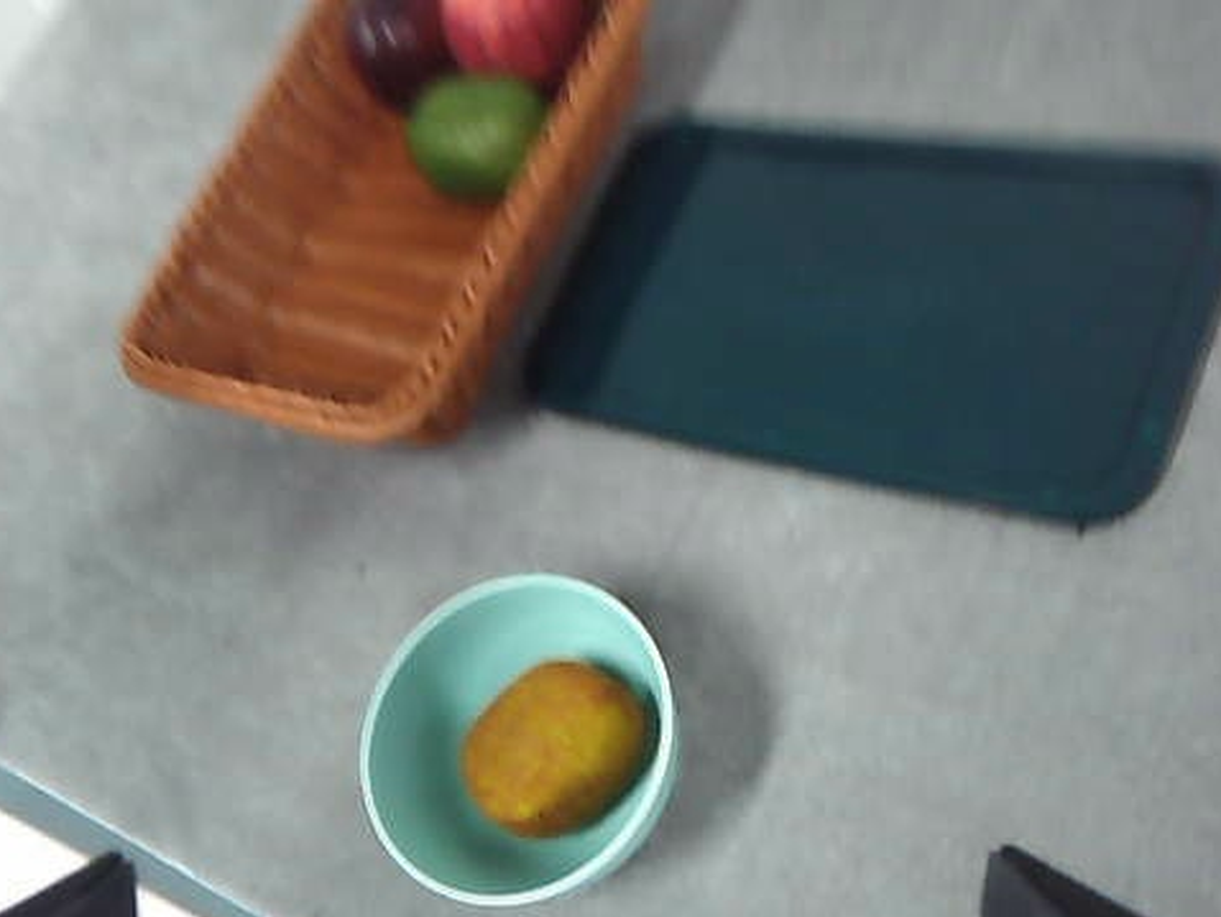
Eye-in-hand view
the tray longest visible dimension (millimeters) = 267
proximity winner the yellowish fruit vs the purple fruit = yellowish fruit
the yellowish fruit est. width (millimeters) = 72
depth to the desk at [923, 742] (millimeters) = 405
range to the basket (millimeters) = 593
